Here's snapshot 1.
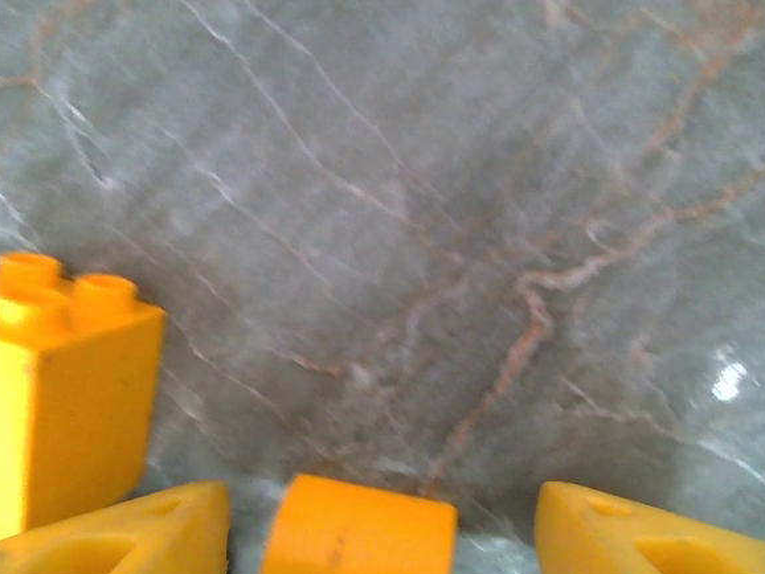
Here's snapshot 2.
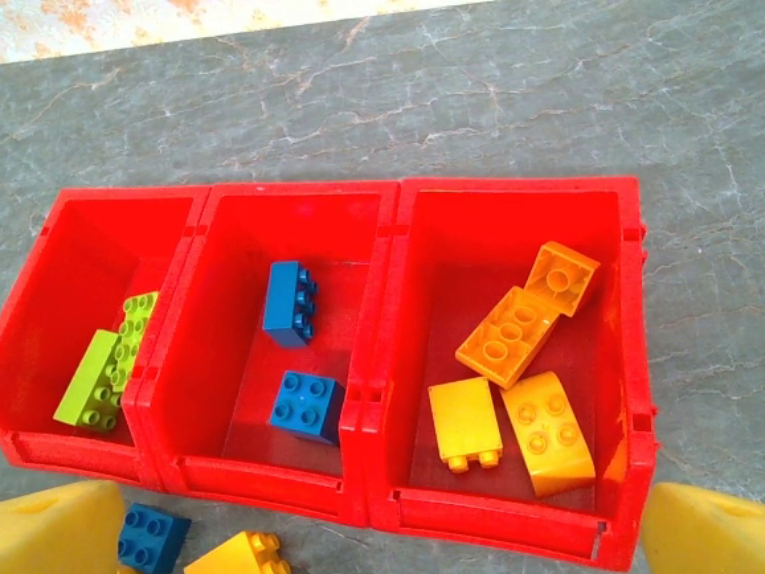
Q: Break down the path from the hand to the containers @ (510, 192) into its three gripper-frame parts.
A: Right: 66 mm / up: 12 mm / forward: 199 mm
